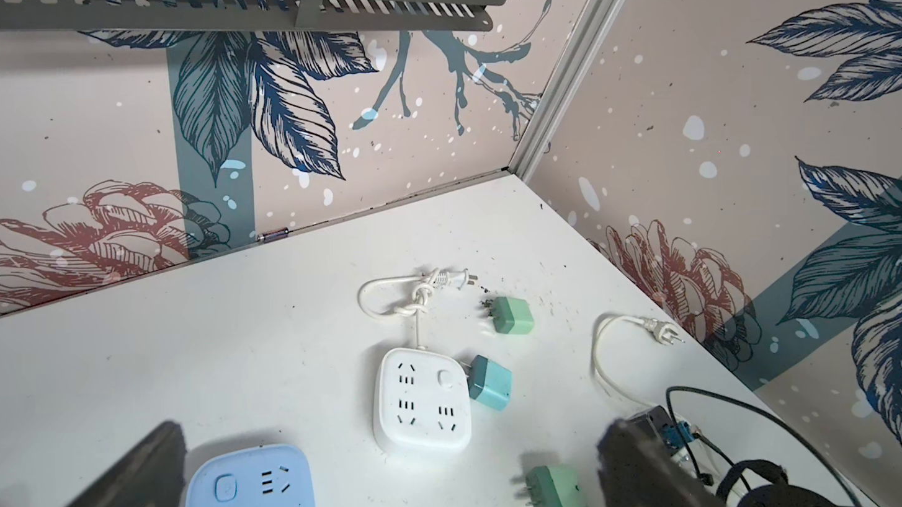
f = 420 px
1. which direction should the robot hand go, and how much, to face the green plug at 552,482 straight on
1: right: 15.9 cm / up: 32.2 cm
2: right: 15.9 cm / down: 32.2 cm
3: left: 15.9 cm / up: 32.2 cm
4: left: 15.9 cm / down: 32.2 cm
2: right: 15.9 cm / down: 32.2 cm
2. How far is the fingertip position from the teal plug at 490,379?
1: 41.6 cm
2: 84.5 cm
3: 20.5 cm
1: 41.6 cm
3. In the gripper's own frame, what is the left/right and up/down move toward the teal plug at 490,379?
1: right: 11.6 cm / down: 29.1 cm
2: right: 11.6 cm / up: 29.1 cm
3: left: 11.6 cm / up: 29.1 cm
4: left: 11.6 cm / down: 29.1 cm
1: right: 11.6 cm / down: 29.1 cm
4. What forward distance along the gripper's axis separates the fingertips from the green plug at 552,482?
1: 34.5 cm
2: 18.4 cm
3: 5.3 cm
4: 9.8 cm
2: 18.4 cm
